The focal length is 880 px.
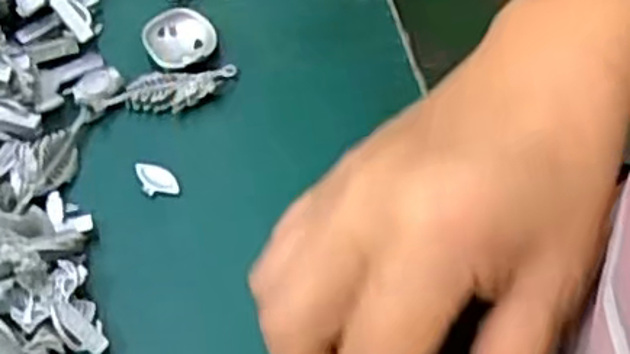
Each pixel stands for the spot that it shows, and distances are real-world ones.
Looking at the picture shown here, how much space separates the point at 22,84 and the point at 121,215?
0.058m

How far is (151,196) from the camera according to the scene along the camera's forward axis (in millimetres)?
310

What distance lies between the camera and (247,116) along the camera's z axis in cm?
33.1

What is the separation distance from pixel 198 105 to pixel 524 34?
0.123 metres

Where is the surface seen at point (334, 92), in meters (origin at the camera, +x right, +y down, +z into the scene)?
(0.007, -0.033, 0.340)

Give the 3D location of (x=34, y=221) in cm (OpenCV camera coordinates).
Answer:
(-9.1, 1.4, 28.2)

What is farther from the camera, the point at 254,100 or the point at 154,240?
the point at 254,100

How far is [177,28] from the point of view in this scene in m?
0.341

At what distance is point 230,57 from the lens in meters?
0.341

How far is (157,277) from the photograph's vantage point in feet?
0.977

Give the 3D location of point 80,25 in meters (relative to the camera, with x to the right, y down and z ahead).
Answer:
(-0.089, -0.058, 0.332)

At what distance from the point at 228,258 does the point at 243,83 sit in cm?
7.2

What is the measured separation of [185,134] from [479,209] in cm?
13.6

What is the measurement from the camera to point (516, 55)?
0.262 m

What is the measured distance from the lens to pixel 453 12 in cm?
116.2

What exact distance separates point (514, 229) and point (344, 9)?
15.7cm

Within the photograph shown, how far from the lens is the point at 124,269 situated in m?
0.297

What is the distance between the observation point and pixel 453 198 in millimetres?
225

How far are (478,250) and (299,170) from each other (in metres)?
0.112
